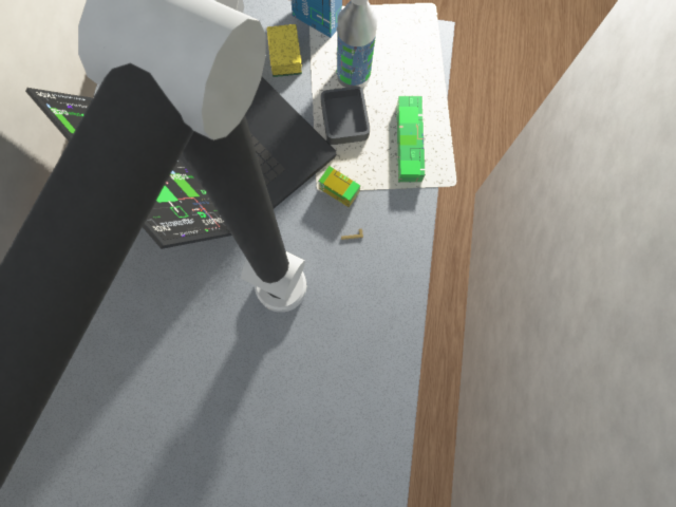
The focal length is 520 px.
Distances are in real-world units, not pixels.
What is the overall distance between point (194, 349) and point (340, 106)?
0.531m

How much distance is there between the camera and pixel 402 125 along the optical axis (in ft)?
3.181

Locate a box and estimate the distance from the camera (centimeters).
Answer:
(410, 138), 96.3 centimeters

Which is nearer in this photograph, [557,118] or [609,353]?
[609,353]

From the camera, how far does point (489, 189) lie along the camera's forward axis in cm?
172.5

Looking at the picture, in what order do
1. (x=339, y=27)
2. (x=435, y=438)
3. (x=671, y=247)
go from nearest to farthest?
(x=671, y=247) < (x=339, y=27) < (x=435, y=438)

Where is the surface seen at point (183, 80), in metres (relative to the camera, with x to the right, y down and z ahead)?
(-0.076, -0.085, 0.255)

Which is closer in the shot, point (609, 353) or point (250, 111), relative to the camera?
point (609, 353)

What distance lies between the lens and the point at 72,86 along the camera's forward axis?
1.024 meters

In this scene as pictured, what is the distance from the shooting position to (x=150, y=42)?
10.00 inches

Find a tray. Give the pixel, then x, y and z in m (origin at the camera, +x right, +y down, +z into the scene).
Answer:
(344, 115), at (0.013, -0.268, 1.008)

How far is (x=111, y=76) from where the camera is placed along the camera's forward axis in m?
0.264

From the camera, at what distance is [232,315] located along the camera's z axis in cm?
90.9

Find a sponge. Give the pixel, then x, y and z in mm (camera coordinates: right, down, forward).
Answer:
(284, 50), at (-103, -393, 1004)

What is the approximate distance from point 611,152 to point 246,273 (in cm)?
66.9

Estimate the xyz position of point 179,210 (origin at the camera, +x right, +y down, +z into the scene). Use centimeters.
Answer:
(-25.6, -6.9, 83.6)

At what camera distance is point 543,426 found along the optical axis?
1039mm

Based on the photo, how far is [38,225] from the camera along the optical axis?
10.04 inches

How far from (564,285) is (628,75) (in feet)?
1.309

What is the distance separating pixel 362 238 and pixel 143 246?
0.398 meters
